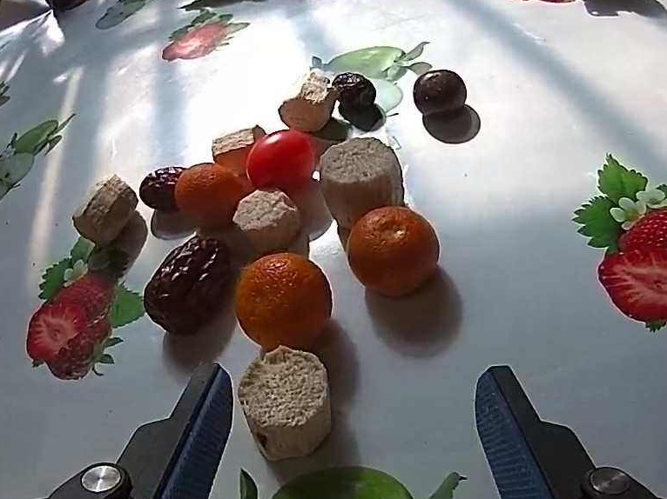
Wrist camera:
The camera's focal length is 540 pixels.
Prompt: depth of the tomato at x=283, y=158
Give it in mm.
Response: Its depth is about 234 millimetres.

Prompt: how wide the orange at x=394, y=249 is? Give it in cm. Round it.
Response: Looks like 3 centimetres.

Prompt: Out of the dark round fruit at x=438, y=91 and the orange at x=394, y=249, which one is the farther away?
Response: Farther: the dark round fruit

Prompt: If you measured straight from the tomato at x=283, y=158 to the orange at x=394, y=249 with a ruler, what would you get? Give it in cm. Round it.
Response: Around 8 centimetres.

